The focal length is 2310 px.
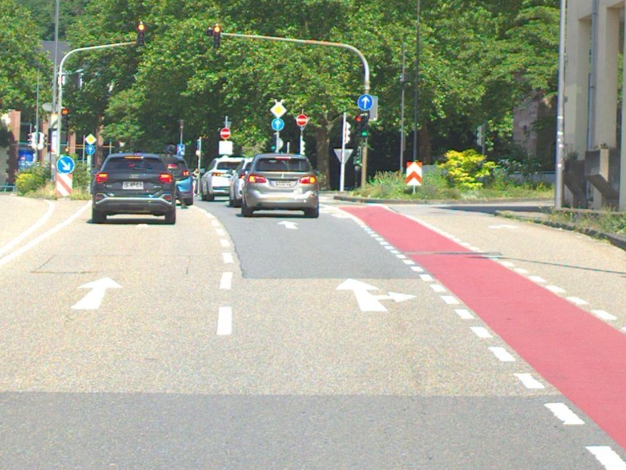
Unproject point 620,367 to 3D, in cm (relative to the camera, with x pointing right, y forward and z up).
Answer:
(215, 1618, -92)

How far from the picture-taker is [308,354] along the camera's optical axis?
56.2 feet

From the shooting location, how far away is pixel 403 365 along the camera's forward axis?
16.3m

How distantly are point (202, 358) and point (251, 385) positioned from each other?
5.56 feet

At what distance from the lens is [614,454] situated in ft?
38.3

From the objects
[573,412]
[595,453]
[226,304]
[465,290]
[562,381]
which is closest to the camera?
[595,453]

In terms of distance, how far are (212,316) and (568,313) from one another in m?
3.23

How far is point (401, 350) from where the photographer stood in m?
17.3

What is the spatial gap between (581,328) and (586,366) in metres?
3.09

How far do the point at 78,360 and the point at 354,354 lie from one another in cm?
206

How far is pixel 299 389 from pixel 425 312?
643 centimetres

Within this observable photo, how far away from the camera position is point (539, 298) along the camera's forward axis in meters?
23.1

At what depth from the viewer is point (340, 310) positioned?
21.5 metres

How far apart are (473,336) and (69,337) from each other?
10.7ft

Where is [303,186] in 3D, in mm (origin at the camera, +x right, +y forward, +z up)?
(-229, 54458, 1146)

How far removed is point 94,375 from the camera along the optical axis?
15.4 metres

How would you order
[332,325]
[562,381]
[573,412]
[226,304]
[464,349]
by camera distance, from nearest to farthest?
[573,412] < [562,381] < [464,349] < [332,325] < [226,304]

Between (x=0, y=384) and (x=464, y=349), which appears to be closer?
(x=0, y=384)

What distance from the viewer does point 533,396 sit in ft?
47.2

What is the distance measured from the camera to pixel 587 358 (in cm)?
1684

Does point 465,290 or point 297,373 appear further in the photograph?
point 465,290

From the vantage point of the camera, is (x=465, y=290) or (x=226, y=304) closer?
(x=226, y=304)

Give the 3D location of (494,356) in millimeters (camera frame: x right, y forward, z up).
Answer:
(1335, 17069, -893)
